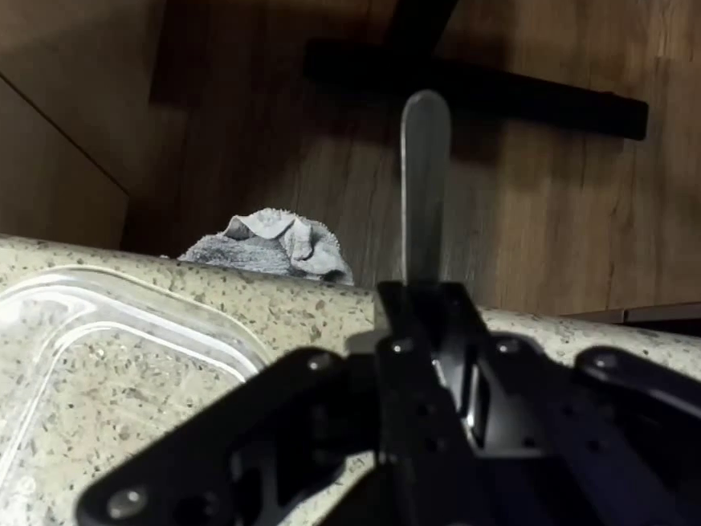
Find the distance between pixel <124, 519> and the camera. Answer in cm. About 7.9cm.
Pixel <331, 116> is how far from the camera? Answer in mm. About 1150mm.
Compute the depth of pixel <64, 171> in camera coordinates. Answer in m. About 0.726m.
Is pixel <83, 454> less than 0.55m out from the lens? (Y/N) Y.
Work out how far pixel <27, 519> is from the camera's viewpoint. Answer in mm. About 249mm.
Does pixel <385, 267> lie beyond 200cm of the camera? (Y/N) N.
